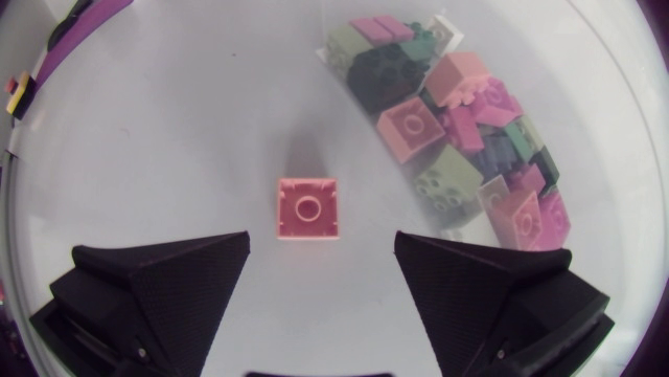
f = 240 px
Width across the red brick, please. 0.031 m
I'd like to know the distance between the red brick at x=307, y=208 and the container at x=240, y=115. 0.087 m
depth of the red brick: 0.123 m
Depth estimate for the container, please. 0.160 m
